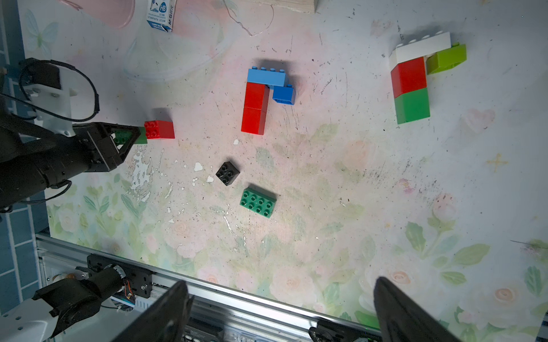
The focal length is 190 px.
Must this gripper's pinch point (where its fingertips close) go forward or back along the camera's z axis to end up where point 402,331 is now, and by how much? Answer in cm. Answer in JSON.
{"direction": "back", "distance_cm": 2.0}

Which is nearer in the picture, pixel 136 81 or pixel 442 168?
pixel 442 168

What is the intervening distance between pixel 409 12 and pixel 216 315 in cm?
65.4

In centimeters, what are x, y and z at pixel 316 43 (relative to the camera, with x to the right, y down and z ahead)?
(6.7, -20.8, 32.4)

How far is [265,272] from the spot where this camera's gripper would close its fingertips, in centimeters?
34.2

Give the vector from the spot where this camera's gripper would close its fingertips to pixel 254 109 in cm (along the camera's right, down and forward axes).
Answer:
(-3.8, -15.9, 23.5)

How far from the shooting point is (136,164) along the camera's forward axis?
448 millimetres

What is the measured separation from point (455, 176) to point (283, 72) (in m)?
0.314

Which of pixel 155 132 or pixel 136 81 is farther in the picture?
pixel 136 81

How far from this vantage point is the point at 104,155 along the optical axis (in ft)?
0.960

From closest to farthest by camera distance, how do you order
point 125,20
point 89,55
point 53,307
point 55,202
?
point 53,307
point 125,20
point 89,55
point 55,202

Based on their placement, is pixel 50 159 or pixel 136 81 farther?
pixel 136 81

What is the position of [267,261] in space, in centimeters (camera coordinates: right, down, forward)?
(-1.8, 16.5, 40.3)

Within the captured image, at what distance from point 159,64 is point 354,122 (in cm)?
40.4

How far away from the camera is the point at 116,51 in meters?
0.421

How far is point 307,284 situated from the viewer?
1.279 feet

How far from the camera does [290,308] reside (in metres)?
0.406

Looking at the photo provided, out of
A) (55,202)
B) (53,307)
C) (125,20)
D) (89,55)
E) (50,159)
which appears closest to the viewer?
(50,159)

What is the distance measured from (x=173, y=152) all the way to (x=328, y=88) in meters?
0.339

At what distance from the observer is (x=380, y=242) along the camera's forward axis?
1.132 feet

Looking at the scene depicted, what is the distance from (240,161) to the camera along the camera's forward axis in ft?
1.266

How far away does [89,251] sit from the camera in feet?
1.728

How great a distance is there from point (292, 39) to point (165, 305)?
37.7 cm

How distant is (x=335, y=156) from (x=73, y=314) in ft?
1.898

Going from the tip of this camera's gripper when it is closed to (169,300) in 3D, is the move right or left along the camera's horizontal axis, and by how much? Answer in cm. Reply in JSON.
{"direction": "left", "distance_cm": 4.5}

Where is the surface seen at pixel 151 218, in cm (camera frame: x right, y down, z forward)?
(-29.8, 9.2, 45.9)

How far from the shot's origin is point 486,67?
275mm
